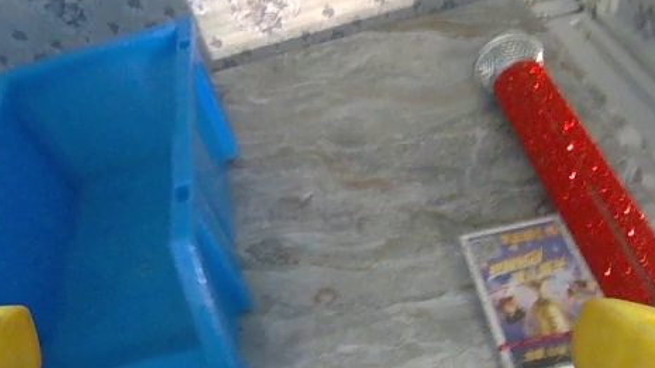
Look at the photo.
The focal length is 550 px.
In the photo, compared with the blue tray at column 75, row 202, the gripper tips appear lower.
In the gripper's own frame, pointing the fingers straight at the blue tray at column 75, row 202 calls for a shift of 18.1 cm left and 17.5 cm down.
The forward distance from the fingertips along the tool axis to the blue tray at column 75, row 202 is 30.3 cm.
